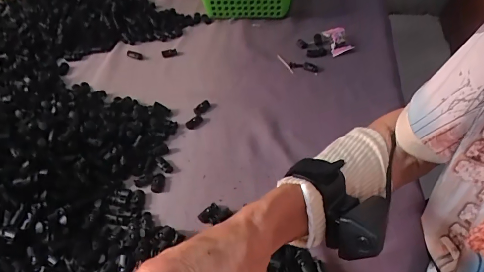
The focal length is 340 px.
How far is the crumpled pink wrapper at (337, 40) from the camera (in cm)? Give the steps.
Edges: (331, 28), (344, 54)
Physical span ≈ 5.3 cm
Apparent span = √((344 - 331)² + (54 - 28)²) = 29 px
Depth = focal length × physical span / apparent span = 340 × 5.3 / 29 = 62.1 cm
